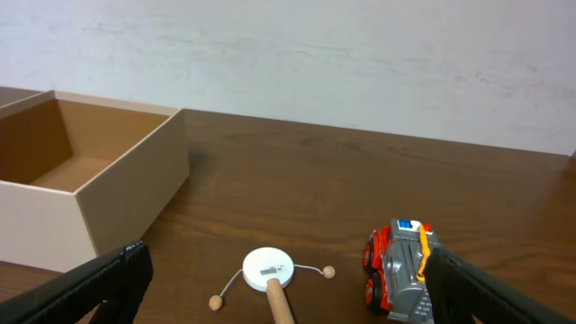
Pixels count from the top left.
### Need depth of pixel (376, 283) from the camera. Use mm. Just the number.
252

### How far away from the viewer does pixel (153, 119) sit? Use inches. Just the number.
15

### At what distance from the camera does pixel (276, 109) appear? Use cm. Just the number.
61

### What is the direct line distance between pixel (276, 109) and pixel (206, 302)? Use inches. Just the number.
17

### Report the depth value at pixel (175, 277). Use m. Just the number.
0.27

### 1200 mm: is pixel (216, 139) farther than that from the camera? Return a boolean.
False

